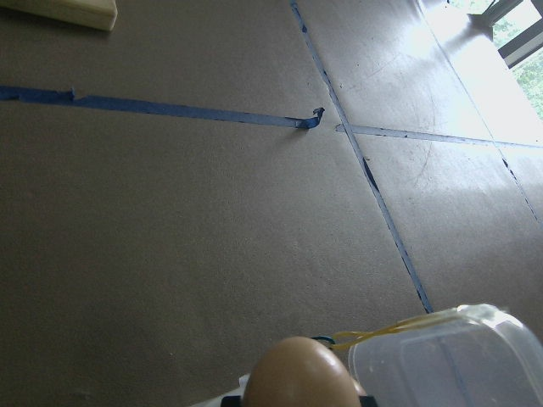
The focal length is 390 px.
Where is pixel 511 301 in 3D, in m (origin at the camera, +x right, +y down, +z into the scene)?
(0.280, 0.112, 0.461)

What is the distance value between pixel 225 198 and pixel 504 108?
77.9 centimetres

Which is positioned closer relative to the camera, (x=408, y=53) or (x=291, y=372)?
(x=291, y=372)

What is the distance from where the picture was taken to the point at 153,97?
27.9cm

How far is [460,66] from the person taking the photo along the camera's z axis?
76.7 centimetres

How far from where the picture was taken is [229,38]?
1.191 ft

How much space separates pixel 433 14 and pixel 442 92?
28.6 centimetres

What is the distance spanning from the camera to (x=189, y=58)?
319mm

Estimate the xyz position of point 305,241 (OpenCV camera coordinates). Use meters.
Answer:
(0.025, 0.027, 0.304)

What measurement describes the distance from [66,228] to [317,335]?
17.1 cm

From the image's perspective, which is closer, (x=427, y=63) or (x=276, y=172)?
(x=276, y=172)

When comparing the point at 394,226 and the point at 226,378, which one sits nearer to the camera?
the point at 226,378

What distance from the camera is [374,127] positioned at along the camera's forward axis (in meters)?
0.451

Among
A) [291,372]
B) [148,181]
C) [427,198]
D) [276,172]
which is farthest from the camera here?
[427,198]

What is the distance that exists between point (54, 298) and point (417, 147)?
43.5 cm

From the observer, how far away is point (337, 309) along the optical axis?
0.959 ft

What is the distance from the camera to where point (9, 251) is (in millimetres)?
185

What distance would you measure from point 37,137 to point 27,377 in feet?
0.407

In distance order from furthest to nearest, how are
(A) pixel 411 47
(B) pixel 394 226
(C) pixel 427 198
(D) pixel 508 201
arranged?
1. (A) pixel 411 47
2. (D) pixel 508 201
3. (C) pixel 427 198
4. (B) pixel 394 226

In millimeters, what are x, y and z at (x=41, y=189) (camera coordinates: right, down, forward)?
(-120, -9, 206)

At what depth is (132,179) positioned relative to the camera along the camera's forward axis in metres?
0.241

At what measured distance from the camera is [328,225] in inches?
12.96

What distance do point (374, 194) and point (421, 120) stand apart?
20.9 centimetres
